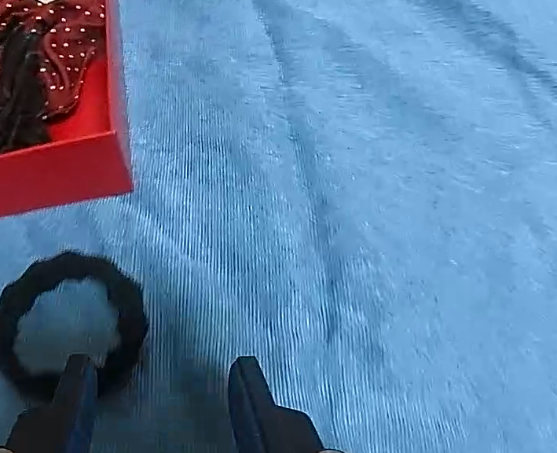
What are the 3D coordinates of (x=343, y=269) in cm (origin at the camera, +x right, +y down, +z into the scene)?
(2.4, 1.5, 17.1)

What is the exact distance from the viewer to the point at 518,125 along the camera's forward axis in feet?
0.70

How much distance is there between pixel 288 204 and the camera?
0.611 ft

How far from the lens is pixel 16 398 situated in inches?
5.39

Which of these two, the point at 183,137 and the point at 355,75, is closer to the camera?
the point at 183,137

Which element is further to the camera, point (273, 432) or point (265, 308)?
point (265, 308)

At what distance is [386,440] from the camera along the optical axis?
137mm

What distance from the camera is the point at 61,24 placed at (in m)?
0.20

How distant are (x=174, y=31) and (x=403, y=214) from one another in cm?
15.9

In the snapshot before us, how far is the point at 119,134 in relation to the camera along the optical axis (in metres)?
0.17

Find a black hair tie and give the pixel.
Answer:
[133,319]

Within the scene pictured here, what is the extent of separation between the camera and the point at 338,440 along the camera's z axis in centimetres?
13.6

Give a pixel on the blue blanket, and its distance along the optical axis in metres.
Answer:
[404, 213], 0.186 metres

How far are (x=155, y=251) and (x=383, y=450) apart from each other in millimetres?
106

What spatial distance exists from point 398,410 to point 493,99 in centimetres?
16.1

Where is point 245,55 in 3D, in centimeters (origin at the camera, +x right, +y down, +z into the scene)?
(-1.4, -8.7, 23.6)

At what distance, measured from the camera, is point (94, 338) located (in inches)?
5.99

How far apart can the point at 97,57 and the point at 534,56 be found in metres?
0.25

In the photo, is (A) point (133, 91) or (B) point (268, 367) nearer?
(B) point (268, 367)
